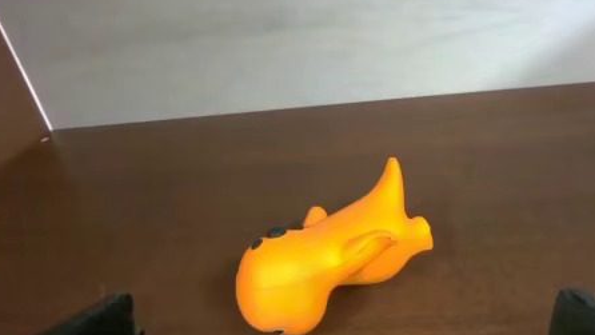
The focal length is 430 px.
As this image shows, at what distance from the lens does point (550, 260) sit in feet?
0.998

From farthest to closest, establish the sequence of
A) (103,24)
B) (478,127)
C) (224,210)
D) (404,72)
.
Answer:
(103,24) → (404,72) → (478,127) → (224,210)

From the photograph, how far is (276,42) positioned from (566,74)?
15.68 inches

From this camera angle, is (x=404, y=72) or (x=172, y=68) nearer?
(x=404, y=72)

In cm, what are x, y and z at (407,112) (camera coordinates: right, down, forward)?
(14.7, -7.3, 56.4)

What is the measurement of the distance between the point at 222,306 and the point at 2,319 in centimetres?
18.4

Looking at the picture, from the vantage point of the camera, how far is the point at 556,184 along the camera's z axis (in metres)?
0.375

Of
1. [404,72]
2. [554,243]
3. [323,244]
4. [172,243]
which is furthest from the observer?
[404,72]

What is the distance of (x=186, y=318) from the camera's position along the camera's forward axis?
33.6cm

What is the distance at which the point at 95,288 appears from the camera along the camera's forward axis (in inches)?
15.19

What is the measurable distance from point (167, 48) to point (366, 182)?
371 millimetres

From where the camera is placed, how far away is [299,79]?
2.046 ft

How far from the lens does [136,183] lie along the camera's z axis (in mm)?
535

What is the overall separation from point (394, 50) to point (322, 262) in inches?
15.27

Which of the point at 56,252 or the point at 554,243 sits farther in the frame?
the point at 56,252

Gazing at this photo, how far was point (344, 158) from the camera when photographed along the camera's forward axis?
494mm

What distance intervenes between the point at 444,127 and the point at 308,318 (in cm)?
32.3

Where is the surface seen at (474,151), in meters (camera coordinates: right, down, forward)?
(0.193, -0.017, 0.452)

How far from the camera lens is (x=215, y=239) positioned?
412mm

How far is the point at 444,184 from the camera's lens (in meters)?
0.411

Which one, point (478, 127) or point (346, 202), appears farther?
point (478, 127)

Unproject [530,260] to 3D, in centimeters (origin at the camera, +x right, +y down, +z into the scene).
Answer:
(17.6, 7.1, 30.8)

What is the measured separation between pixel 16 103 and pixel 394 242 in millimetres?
653
